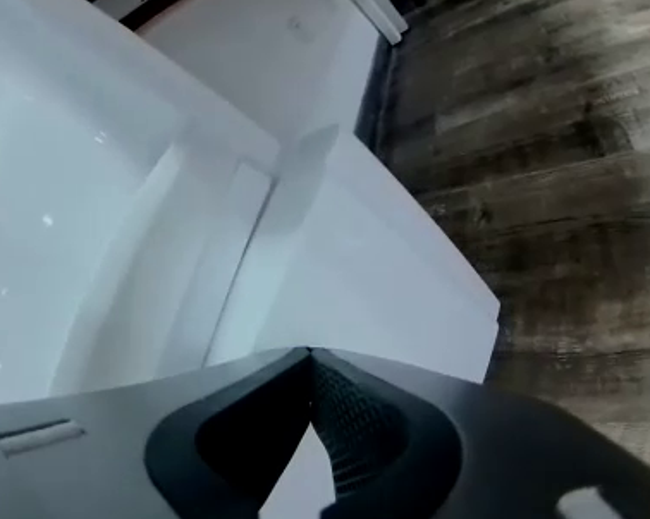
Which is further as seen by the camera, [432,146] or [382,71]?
[382,71]

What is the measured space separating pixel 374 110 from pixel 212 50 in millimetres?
506

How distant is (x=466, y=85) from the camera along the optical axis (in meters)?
0.521

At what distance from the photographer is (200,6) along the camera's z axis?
35.0 centimetres

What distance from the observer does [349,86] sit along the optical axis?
649 mm

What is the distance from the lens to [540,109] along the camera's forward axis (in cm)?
36.7

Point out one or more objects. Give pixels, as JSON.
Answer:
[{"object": "white cabinet door", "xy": [389, 262]}]

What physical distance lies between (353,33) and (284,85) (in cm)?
47.3

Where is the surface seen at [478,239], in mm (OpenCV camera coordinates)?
(257, -26, 403)

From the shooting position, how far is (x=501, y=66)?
1.493 feet

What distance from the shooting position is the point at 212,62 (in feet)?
1.264

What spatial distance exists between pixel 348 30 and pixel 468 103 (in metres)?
0.523

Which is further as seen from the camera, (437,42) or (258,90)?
(437,42)

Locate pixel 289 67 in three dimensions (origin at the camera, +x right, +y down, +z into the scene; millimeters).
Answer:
(-81, -451, 507)

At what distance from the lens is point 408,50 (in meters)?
0.761

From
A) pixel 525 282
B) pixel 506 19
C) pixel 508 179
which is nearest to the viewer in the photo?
pixel 525 282

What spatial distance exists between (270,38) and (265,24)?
0.045 metres

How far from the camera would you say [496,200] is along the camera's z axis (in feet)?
1.310
